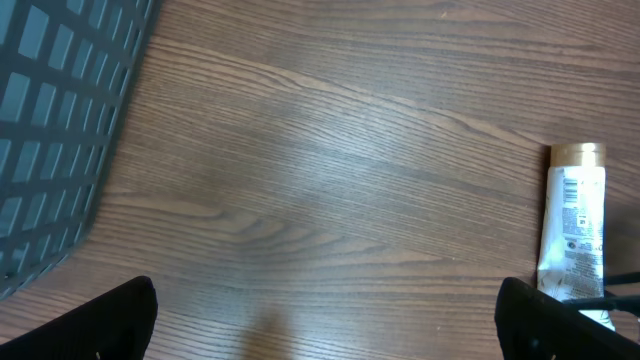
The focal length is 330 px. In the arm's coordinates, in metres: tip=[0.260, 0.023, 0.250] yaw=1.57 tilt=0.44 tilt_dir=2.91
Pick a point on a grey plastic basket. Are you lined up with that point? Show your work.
Grey plastic basket: pixel (74, 41)
Going straight down, the gripper lands at: (294, 206)
Gap right in the picture ≈ -0.142 m
Gap up in the picture ≈ 0.118 m
Picture right, in the arm's axes = (cos(yaw), sin(yaw)) = (cos(1.57), sin(1.57)) = (0.001, 1.000)
Picture up, in the arm's axes = (-sin(yaw), cos(yaw)) = (-1.000, 0.001)
Move = gap right × picture right + gap up × picture up = -0.142 × (0.001, 1.000) + 0.118 × (-1.000, 0.001) = (-0.118, -0.142) m
Target = tip + move = (0.260, 0.023) + (-0.118, -0.142) = (0.142, -0.119) m
Distance to move = √((-0.118)² + (-0.142)²) = 0.185 m
Lined up (within 0.02 m)? 0.185 ≥ 0.02, so no
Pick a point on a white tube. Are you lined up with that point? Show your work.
White tube: pixel (570, 264)
Going straight down, the gripper lands at: (294, 206)
Gap right in the picture ≈ 0.295 m
Gap up in the picture ≈ -0.060 m
Picture right, in the arm's axes = (cos(yaw), sin(yaw)) = (cos(1.57), sin(1.57)) = (0.001, 1.000)
Picture up, in the arm's axes = (-sin(yaw), cos(yaw)) = (-1.000, 0.001)
Move = gap right × picture right + gap up × picture up = 0.295 × (0.001, 1.000) + (-0.060) × (-1.000, 0.001) = (0.060, 0.295) m
Target = tip + move = (0.260, 0.023) + (0.060, 0.295) = (0.320, 0.318) m
Distance to move = √(0.060² + 0.295²) = 0.301 m
Lined up (within 0.02 m)? 0.301 ≥ 0.02, so no
